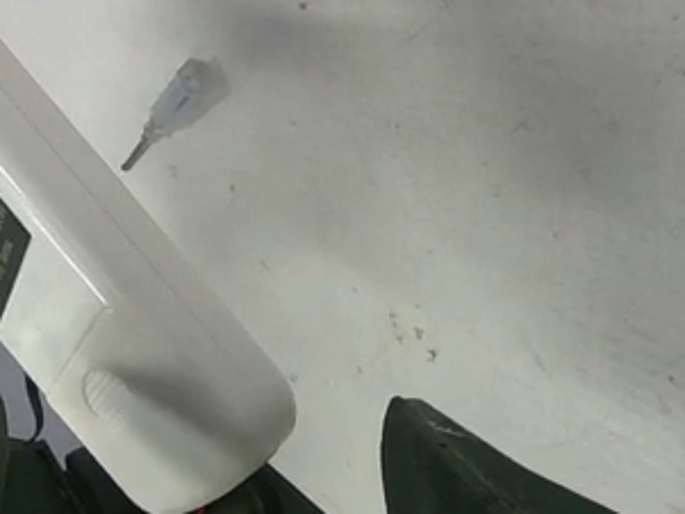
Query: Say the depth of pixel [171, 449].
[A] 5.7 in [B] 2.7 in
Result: A
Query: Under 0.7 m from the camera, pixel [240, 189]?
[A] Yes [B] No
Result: A
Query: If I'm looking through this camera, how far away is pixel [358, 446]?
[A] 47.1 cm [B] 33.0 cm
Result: B
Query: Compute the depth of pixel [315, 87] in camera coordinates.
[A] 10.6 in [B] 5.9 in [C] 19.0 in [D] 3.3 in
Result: A
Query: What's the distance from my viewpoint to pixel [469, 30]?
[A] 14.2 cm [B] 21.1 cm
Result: B
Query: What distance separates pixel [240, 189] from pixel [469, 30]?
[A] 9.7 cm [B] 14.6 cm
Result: B
